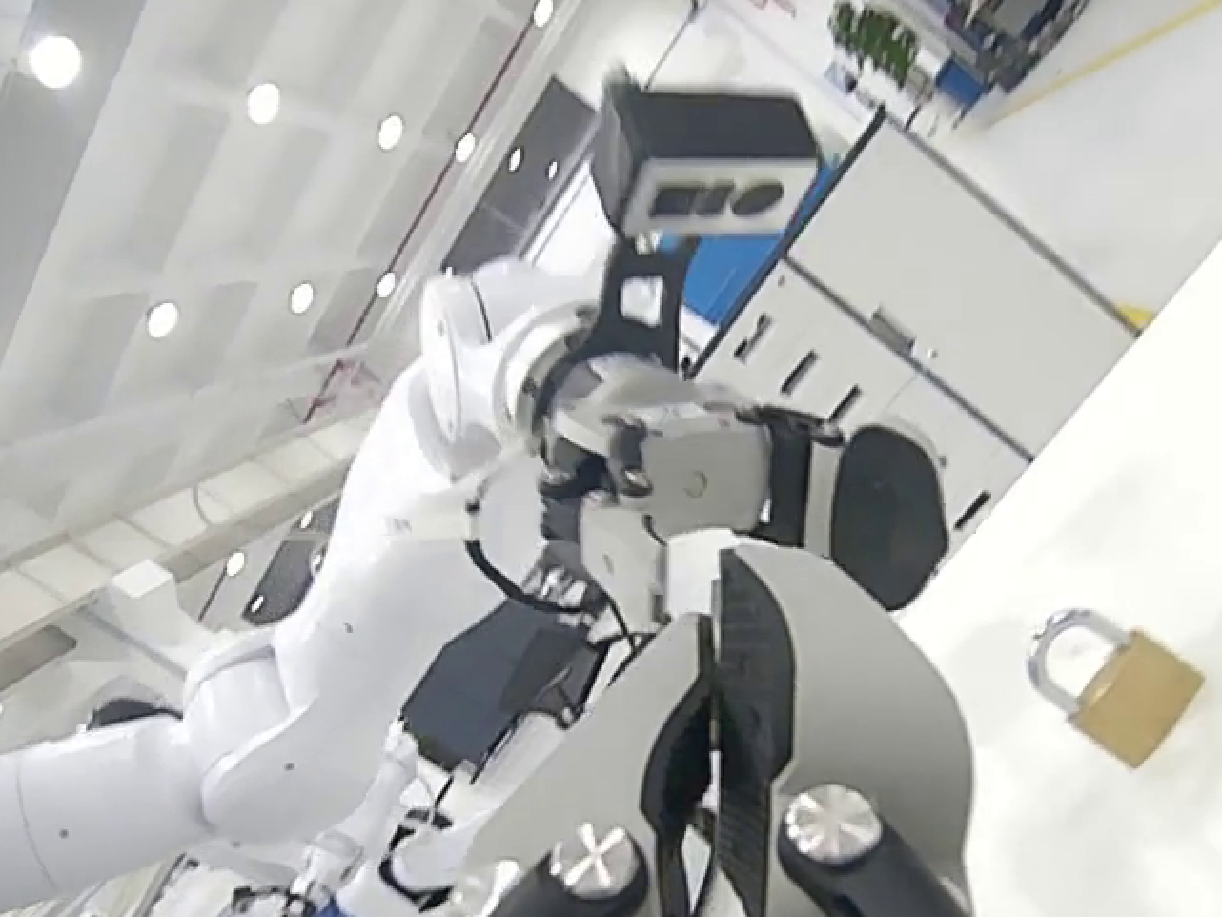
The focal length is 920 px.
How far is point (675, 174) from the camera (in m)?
0.275
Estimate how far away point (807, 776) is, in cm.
9.8
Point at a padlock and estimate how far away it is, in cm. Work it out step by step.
Pixel: (1142, 687)
Endpoints: (1074, 723), (1139, 633)
Apparent size = sqrt((1139 - 1074)^2 + (723 - 633)^2) = 111 px
Physical size ≈ 4.0 cm
Depth = focal length * physical size / apparent size = 920 * 4.0 / 111 = 33.2 cm
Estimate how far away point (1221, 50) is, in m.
2.917
